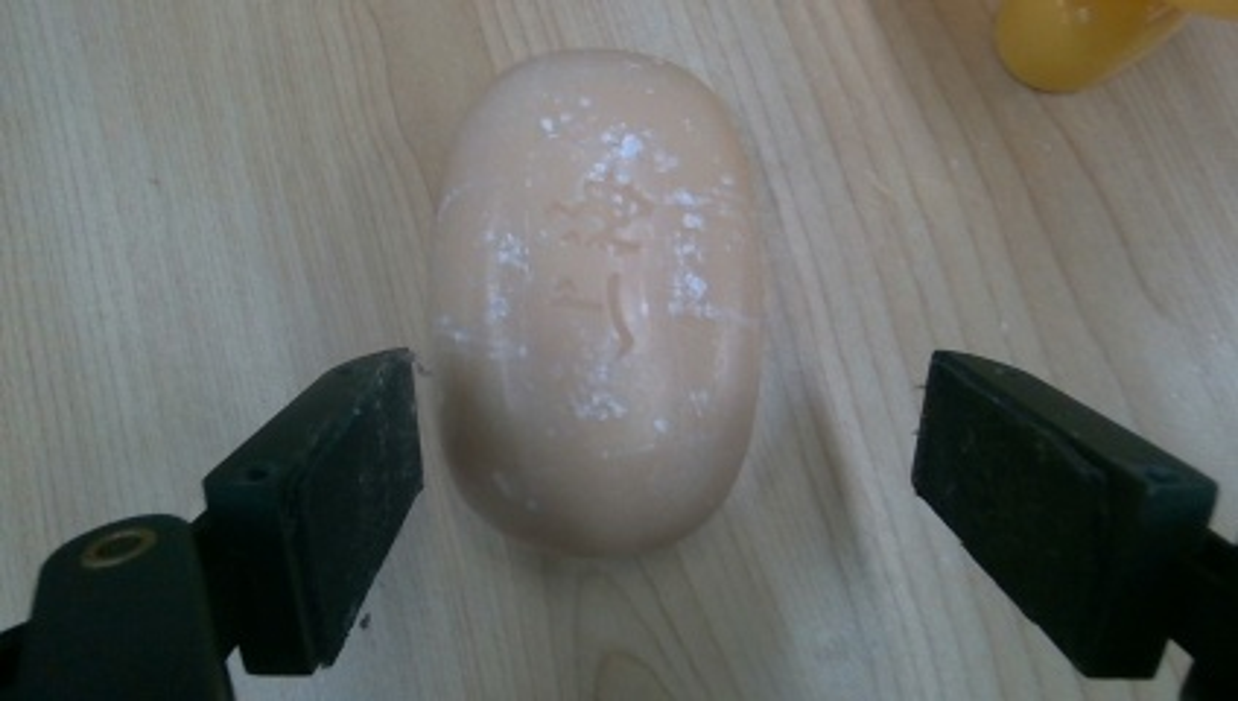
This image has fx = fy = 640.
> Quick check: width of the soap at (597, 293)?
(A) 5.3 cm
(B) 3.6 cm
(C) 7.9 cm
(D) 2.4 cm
A
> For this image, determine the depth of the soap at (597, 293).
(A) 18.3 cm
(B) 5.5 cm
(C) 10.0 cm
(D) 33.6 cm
C
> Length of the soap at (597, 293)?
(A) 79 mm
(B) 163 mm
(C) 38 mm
A
